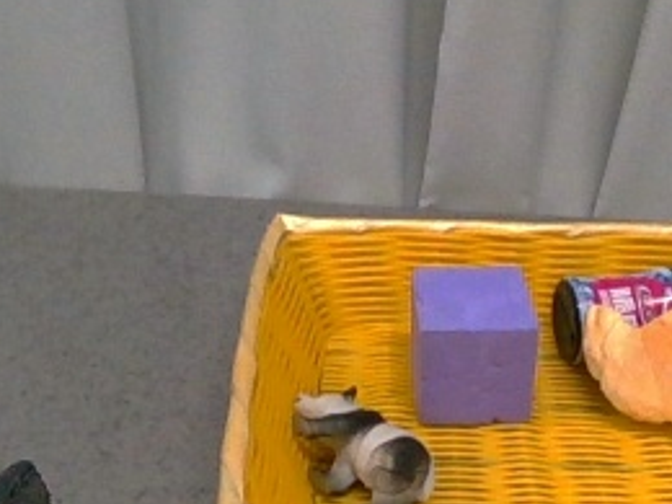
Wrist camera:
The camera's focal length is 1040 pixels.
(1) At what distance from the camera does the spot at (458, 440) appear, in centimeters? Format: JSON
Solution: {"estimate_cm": 51.4}
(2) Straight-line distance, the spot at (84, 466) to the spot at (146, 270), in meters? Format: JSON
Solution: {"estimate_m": 0.184}
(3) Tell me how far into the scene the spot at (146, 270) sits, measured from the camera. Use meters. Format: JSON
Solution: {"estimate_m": 0.660}
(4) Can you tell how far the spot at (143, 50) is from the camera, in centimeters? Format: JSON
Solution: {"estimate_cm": 71.1}
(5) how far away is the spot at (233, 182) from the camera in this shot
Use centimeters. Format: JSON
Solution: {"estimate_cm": 75.0}
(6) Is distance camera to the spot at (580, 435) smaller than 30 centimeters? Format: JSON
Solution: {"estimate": false}
